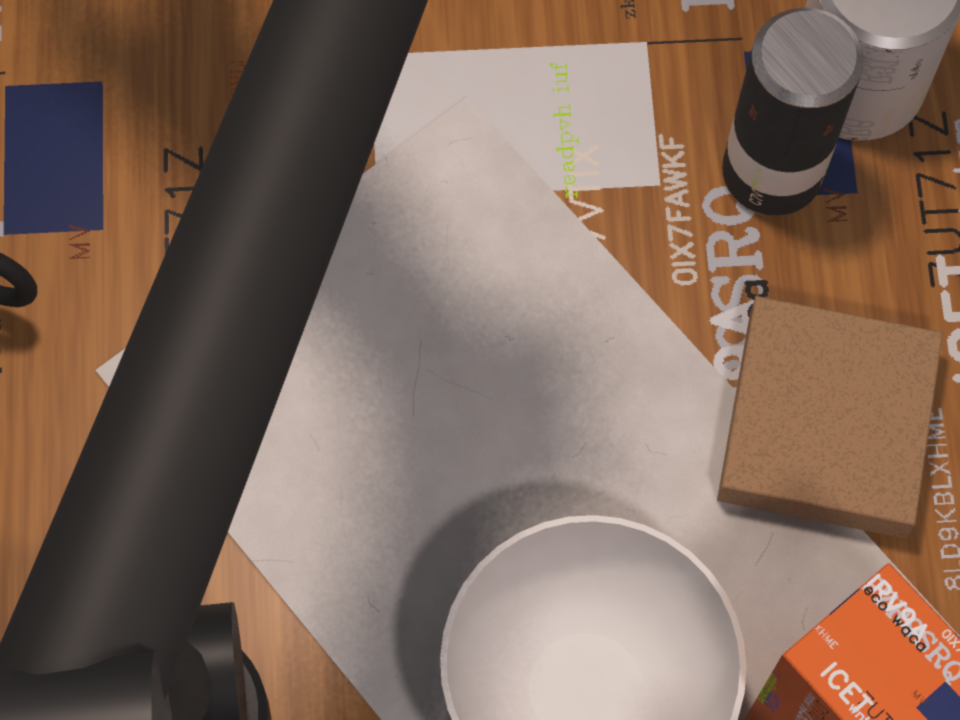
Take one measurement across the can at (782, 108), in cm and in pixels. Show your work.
Physical span ~ 5.1 cm
Edges: (740, 95), (841, 128)
Span in pixels = sqrt((841 - 740)**2 + (128 - 95)**2) = 106 px
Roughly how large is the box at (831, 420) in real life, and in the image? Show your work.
Physical span ~ 10.6 cm
Edges: (814, 519), (851, 314)
Span in pixels = sqrt((851 - 814)**2 + (519 - 314)**2) = 208 px
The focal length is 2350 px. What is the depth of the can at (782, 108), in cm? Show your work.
Depth = focal length * physical span / span in pixels = 2350 * 5.1 / 106 = 113.1 cm
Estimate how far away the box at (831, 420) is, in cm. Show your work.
Depth = focal length * physical span / span in pixels = 2350 * 10.6 / 208 = 119.8 cm
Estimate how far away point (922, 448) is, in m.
1.154
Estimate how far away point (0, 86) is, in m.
1.245
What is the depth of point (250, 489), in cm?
116.7
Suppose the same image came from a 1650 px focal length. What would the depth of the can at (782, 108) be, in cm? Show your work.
Depth = focal length * physical span / span in pixels = 1650 * 5.1 / 106 = 79.4 cm
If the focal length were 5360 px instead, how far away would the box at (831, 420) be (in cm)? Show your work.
Depth = focal length * physical span / span in pixels = 5360 * 10.6 / 208 = 273.2 cm
